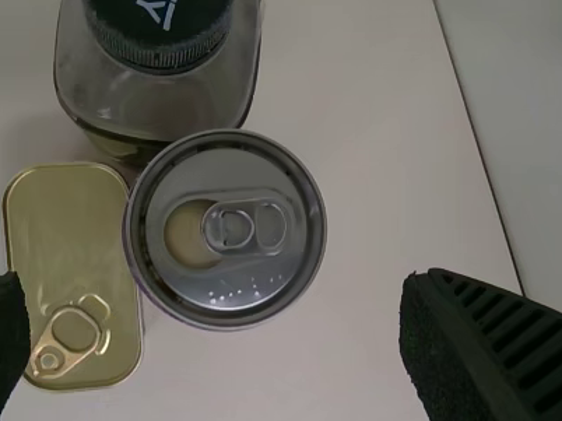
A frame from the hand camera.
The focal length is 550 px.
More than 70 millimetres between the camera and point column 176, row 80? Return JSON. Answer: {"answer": true}
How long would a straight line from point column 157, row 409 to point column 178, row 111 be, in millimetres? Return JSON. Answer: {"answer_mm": 182}
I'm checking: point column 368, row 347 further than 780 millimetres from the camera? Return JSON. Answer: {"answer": false}
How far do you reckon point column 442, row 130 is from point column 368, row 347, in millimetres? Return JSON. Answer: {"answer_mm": 135}
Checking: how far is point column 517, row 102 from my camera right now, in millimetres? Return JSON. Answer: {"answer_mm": 300}
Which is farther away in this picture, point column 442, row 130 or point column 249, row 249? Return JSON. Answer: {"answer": "point column 442, row 130"}
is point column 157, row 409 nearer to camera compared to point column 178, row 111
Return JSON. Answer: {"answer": false}
